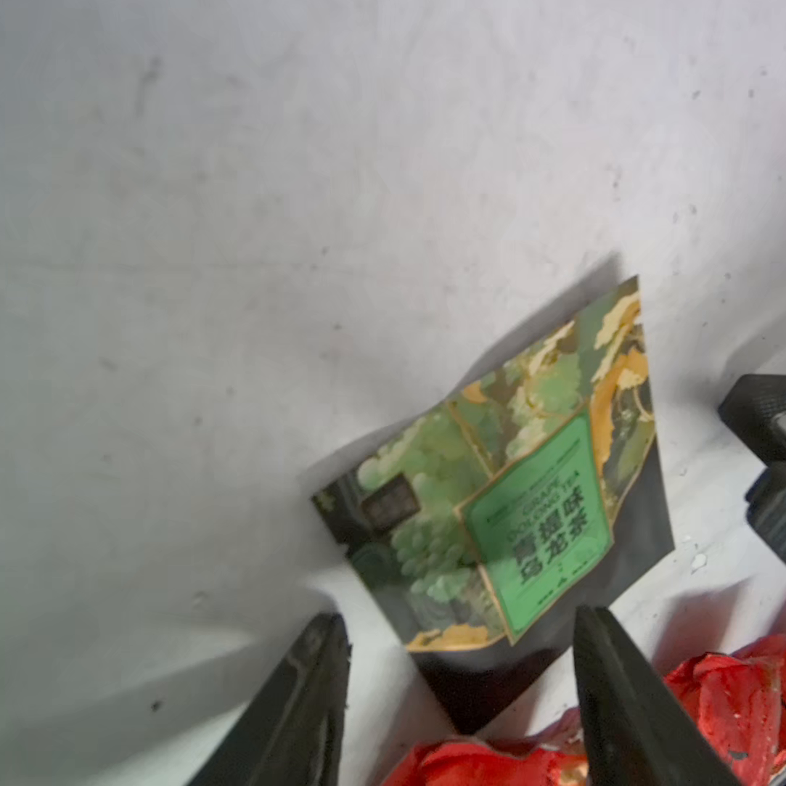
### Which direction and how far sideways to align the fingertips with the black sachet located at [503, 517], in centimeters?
Right 1.3cm

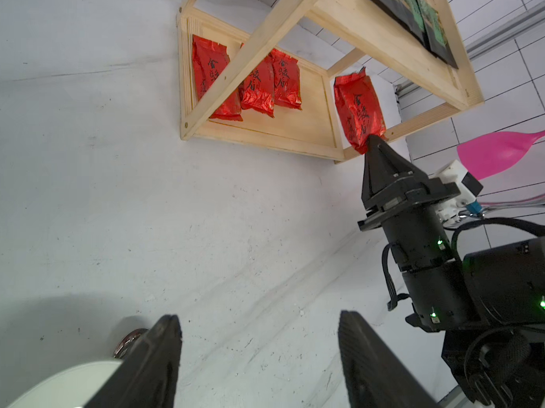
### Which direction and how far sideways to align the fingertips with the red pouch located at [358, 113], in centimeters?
Right 12.6cm

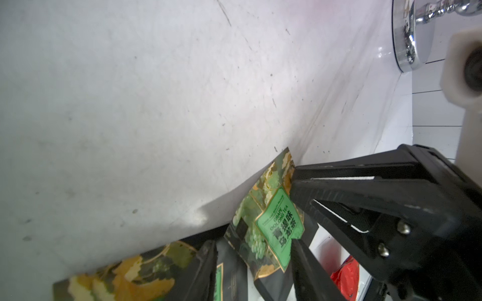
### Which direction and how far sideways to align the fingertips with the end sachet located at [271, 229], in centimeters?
Right 1.5cm

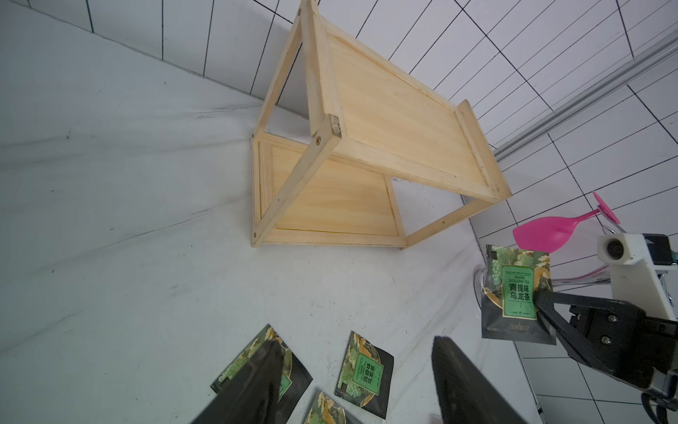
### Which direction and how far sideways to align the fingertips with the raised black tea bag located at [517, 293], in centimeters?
Right 16.7cm

